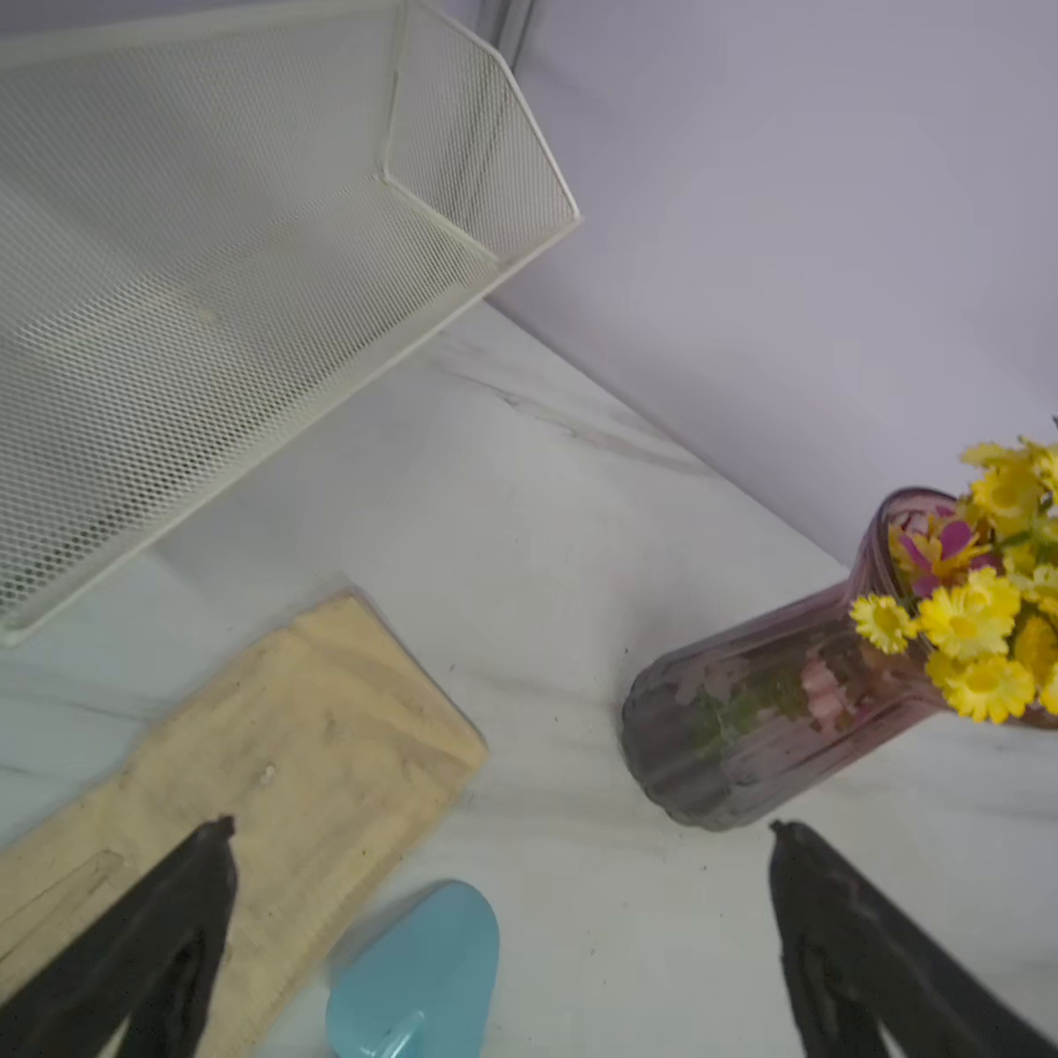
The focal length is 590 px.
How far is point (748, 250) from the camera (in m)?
0.47
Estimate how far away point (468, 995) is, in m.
0.28
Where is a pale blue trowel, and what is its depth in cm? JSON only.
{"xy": [408, 1004], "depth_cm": 25.8}
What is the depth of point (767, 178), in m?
0.44
